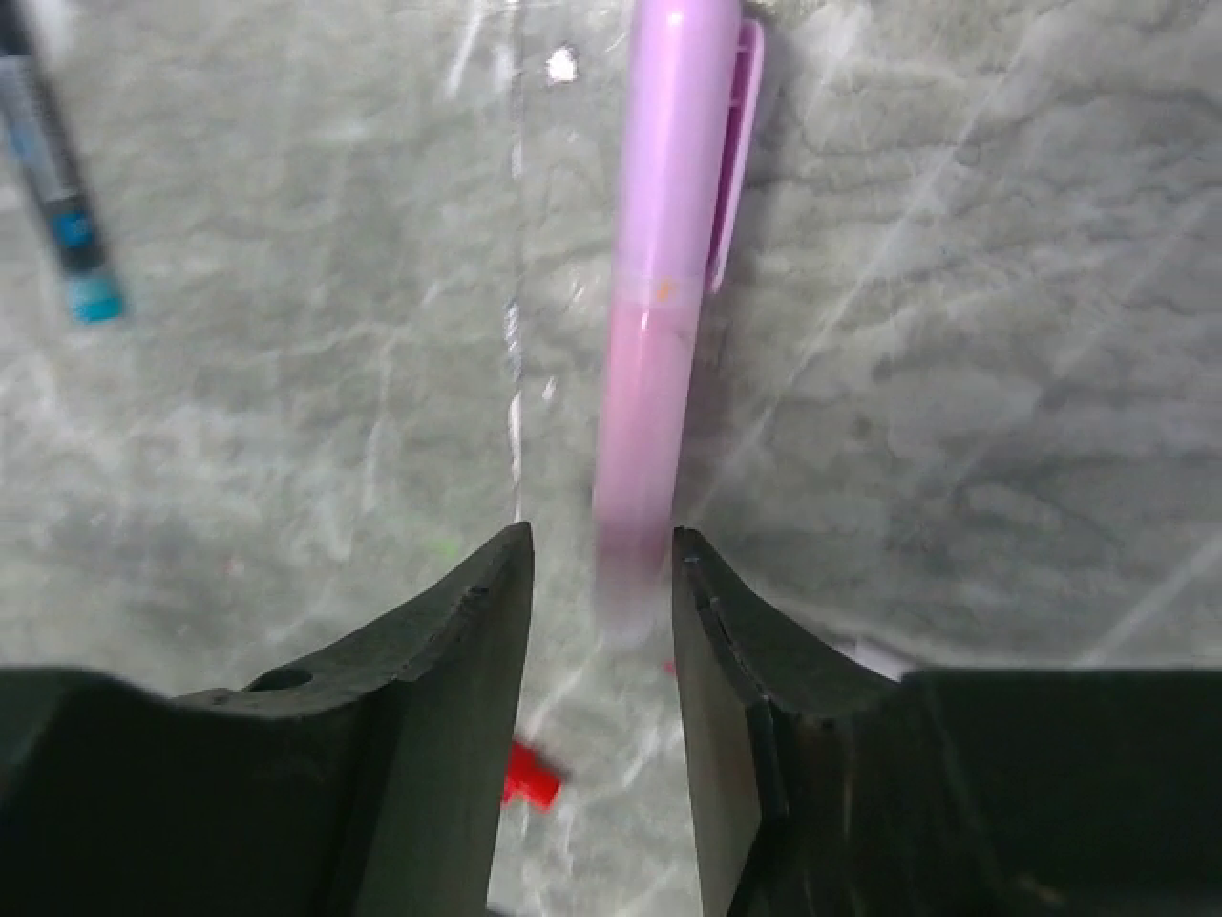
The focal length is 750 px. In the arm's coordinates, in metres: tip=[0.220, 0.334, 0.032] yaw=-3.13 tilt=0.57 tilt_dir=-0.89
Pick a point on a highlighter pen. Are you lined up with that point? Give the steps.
Highlighter pen: pixel (697, 56)
Where the gripper would land: (598, 547)
Offset right in the image ≈ 0.018 m
Offset up in the image ≈ 0.087 m
Image right, in the arm's axes = (cos(yaw), sin(yaw)) = (cos(-3.13), sin(-3.13)) = (-1.000, -0.012)
Image up, in the arm's axes = (-sin(yaw), cos(yaw)) = (0.012, -1.000)
Move = offset right · image right + offset up · image up = 0.018 · (-1.000, -0.012) + 0.087 · (0.012, -1.000) = (-0.017, -0.087) m
Goal = tip + move = (0.220, 0.334) + (-0.017, -0.087) = (0.203, 0.247) m
Distance to move = √((-0.017)² + (-0.087)²) = 0.089 m
Lined up (within 0.02 m)? 0.089 ≥ 0.02, so no
